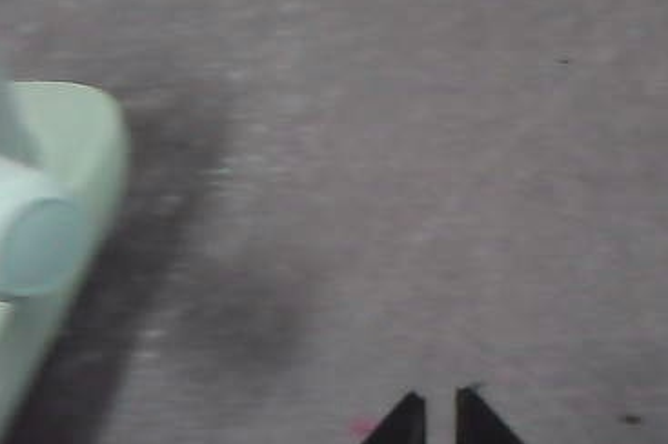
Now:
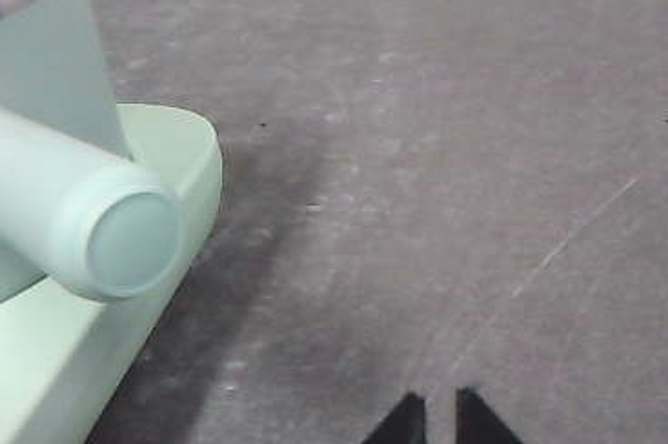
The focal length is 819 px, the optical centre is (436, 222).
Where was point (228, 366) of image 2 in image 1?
[145, 335]
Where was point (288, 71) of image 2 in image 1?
[188, 28]
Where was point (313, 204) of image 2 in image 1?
[222, 167]
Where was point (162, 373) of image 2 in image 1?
[81, 348]
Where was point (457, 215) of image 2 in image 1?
[362, 169]
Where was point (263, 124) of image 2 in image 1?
[165, 86]
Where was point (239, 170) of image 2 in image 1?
[145, 136]
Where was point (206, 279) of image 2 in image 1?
[120, 250]
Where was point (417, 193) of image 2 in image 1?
[323, 149]
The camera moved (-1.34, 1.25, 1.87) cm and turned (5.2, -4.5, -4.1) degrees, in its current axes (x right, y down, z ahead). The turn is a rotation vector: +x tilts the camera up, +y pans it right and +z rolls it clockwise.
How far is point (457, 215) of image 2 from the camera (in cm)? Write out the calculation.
Same point in image 1: (362, 169)
Lens distortion: small
Corrected for the turn = (362, 169) rotated by (-5.2, 4.5, 4.1) degrees = (428, 241)
Parallax in x = 428 - 457 = -29 px
Pixels from centre = 428 - 436 = -8 px
Depth = (focal length · move right - pixels from centre · move ahead) / parallax = (819 · (-1.34) - (-8) · 1.87) / (-29) = (-1097.46 - (-14.96)) / (-29) = -1082.5 / (-29) = 37.3 cm
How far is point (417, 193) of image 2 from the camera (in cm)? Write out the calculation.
Same point in image 1: (323, 149)
Lens distortion: small
Corrected for the turn = (323, 149) rotated by (-5.2, 4.5, 4.1) degrees = (391, 218)
Parallax in x = 391 - 417 = -26 px
Pixels from centre = 391 - 436 = -45 px
Depth = (focal length · move right - pixels from centre · move ahead) / parallax = (819 · (-1.34) - (-45) · 1.87) / (-26) = (-1097.46 - (-84.15)) / (-26) = -1013.31 / (-26) = 39.0 cm
